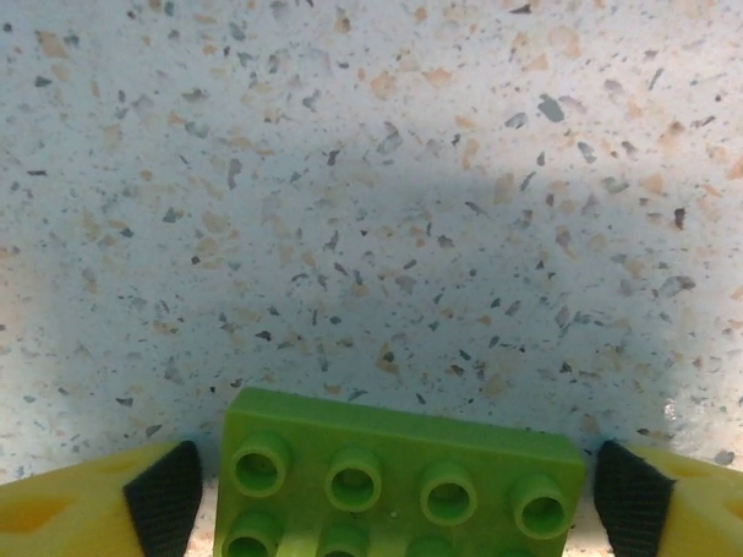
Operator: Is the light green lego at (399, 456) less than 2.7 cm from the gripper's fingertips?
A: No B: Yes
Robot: B
